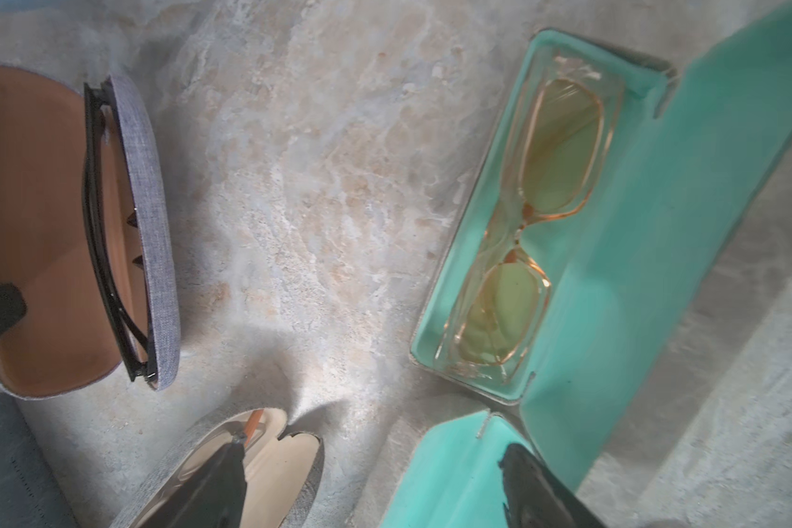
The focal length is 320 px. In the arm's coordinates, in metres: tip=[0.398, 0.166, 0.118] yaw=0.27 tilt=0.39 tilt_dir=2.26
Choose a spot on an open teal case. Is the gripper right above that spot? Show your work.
Open teal case: pixel (666, 222)
Going straight down, the gripper lands at: (400, 340)
Offset right in the picture ≈ 0.096 m
Offset up in the picture ≈ 0.066 m
Picture right, in the arm's axes = (cos(yaw), sin(yaw)) = (cos(0.27), sin(0.27)) = (0.964, 0.267)
Picture up, in the arm's axes = (-sin(yaw), cos(yaw)) = (-0.267, 0.964)
Move = offset right * picture right + offset up * picture up = 0.096 * (0.964, 0.267) + 0.066 * (-0.267, 0.964) = (0.075, 0.089) m
Goal = tip + move = (0.398, 0.166) + (0.075, 0.089) = (0.473, 0.255) m
Distance to move = sqrt(0.075^2 + 0.089^2) = 0.116 m
Lined up (within 0.02 m)? 0.116 >= 0.02, so no
